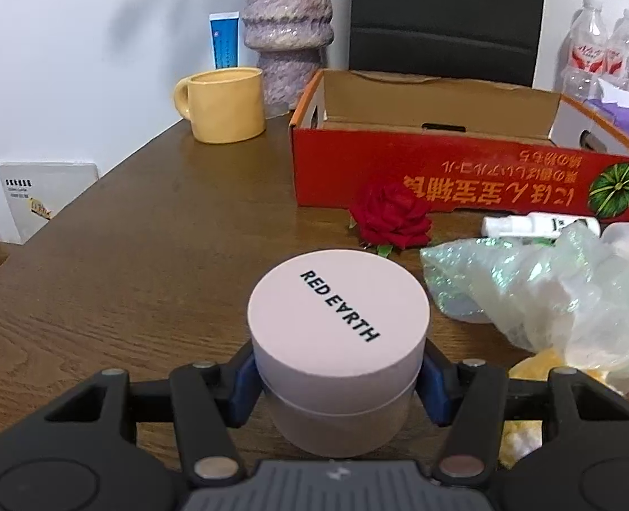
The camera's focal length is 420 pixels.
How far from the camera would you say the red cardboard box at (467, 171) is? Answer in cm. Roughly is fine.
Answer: roughly 31cm
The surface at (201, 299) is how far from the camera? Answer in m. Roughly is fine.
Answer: roughly 0.26m
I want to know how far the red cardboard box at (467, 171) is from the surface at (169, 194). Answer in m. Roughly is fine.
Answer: roughly 0.27m
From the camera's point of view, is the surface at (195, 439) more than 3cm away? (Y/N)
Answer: Y
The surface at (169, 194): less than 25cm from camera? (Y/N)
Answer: N
